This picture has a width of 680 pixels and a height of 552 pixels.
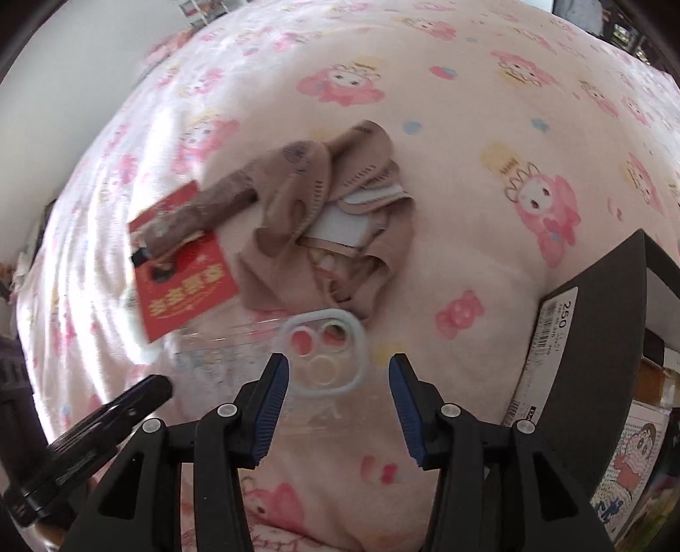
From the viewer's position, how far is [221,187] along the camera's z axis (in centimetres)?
19.7

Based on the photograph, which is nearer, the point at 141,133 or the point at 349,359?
the point at 349,359

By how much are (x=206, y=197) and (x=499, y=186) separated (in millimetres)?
227

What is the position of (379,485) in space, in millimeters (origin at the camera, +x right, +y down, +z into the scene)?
(25, 130, 126)

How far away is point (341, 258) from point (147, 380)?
0.516 feet

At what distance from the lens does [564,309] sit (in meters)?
0.11

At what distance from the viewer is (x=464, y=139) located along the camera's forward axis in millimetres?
180

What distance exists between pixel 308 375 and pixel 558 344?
0.503 ft

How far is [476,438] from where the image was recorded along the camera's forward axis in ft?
0.19

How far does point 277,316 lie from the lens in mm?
173

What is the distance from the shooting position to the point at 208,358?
0.17m

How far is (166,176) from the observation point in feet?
0.75

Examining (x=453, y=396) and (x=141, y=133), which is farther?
(x=141, y=133)

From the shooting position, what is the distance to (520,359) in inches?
5.29

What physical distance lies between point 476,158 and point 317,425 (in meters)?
0.22

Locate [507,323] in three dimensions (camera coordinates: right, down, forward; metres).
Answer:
(0.105, 0.029, 0.141)
